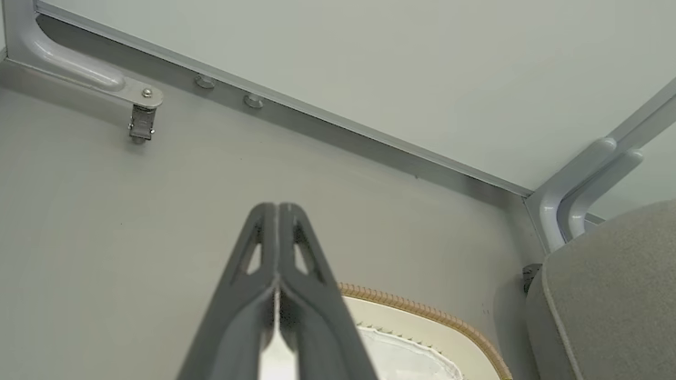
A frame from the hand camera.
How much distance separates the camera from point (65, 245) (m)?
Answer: The camera is 0.478 m from point (65, 245).
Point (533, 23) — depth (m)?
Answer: Roughly 0.666 m.
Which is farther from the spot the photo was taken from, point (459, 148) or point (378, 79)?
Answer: My answer is point (459, 148).
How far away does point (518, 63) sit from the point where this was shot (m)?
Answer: Its depth is about 0.711 m.
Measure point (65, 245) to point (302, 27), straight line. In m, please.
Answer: It's about 0.440 m.
